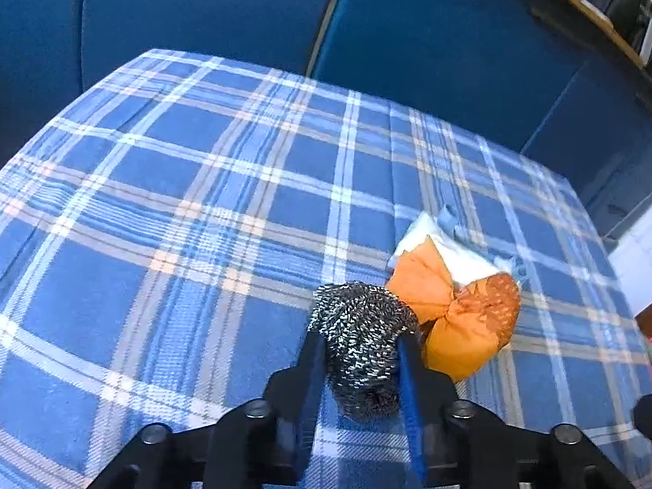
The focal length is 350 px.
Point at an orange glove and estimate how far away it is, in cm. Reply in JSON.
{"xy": [476, 320], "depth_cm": 15.4}
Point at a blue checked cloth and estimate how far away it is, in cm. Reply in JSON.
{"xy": [138, 269], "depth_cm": 14.1}
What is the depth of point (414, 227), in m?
0.193
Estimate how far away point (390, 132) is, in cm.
30.7
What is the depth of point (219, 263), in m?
0.161
